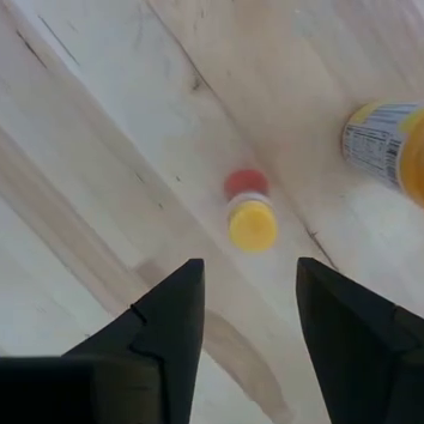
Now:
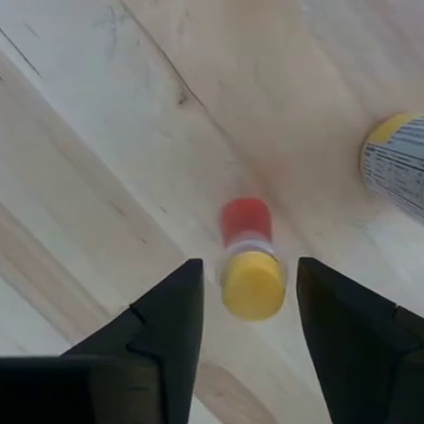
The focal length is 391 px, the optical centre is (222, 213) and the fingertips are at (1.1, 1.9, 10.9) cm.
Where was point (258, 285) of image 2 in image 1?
[256, 224]
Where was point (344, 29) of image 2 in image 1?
[330, 29]
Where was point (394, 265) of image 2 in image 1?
[370, 231]
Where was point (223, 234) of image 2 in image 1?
[227, 198]
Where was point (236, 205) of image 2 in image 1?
[238, 175]
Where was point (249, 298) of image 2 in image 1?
[249, 234]
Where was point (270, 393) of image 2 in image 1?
[261, 340]
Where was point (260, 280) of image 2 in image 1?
[259, 222]
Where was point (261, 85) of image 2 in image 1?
[261, 74]
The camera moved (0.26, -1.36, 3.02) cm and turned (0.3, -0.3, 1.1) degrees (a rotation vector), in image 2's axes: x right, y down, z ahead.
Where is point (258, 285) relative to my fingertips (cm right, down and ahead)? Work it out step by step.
Match in image 1: (256, 224)
Lens distortion: small
Without the rotation = (256, 224) rotated by (-0.3, 0.3, -1.1) degrees = (258, 225)
Disparity in y = 225 - 285 = -60 px
Pixels from centre = 225 - 213 = 12 px
Depth = (focal length * move down - pixels from centre * move ahead) / disparity = (391 * (-1.36) - 12 * 3.02) / (-60) = (-531.76 - 36.24) / (-60) = -568 / (-60) = 9.5 cm
Right of the camera = (x - centre x) * depth / focal length = (258 - 222) * 9.5 / 391 = 0.9 cm
Down from the camera = (y - centre y) * depth / focal length = (285 - 213) * 9.5 / 391 = 1.7 cm
Offset = (right, down, depth) - fingertips = (0.9, 1.7, 9.5) - (1.1, 1.9, 10.9) = (-0.2, -0.2, -1.4) cm
Between the fingers? yes
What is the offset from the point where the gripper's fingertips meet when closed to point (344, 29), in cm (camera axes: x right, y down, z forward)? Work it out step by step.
Match in image 1: (330, 29)
Lens distortion: small
Without the rotation = (330, 29) rotated by (-0.3, 0.3, -1.1) degrees = (328, 29)
Disparity in x = 328 - 344 = -16 px
Pixels from centre = 328 - 222 = 106 px
Depth = (focal length * move right - pixels from centre * move ahead) / disparity = (391 * 0.26 - 106 * 3.02) / (-16) = (101.66 - 320.12) / (-16) = -218.46 / (-16) = 13.7 cm
Right of the camera = (x - centre x) * depth / focal length = (344 - 222) * 13.7 / 391 = 4.3 cm
Down from the camera = (y - centre y) * depth / focal length = (29 - 213) * 13.7 / 391 = -6.4 cm
Offset = (right, down, depth) - fingertips = (4.3, -6.4, 13.7) - (1.1, 1.9, 10.9) = (3.2, -8.3, 2.8) cm
Between the fingers? no
